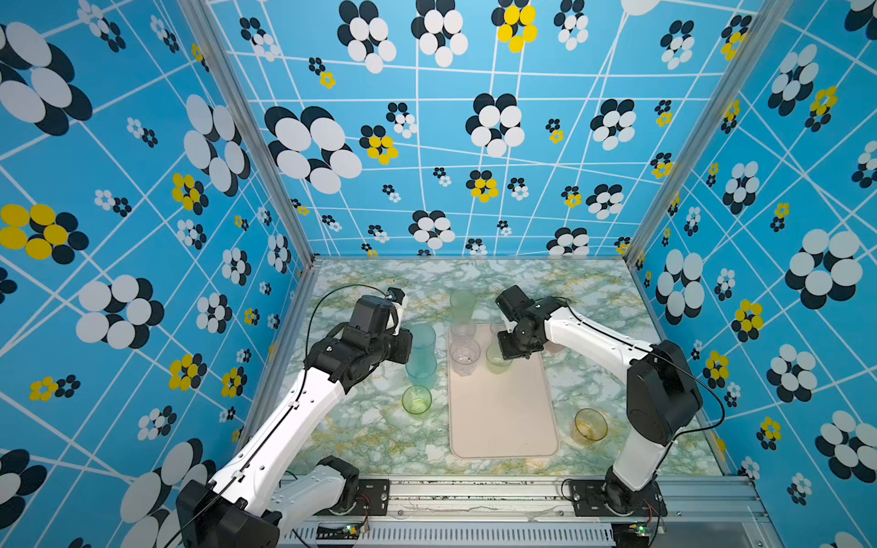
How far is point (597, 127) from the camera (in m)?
0.908
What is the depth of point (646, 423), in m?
0.495
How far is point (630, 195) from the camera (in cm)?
107.3
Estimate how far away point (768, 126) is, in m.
0.731
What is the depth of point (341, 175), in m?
1.023
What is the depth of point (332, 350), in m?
0.522
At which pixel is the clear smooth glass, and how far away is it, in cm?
(464, 352), 95.7 cm
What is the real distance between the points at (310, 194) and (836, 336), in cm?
128.6
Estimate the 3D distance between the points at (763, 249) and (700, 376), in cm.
37.6
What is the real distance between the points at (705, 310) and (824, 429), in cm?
36.4
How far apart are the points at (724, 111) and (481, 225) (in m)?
0.698
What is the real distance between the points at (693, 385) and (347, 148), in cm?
96.2
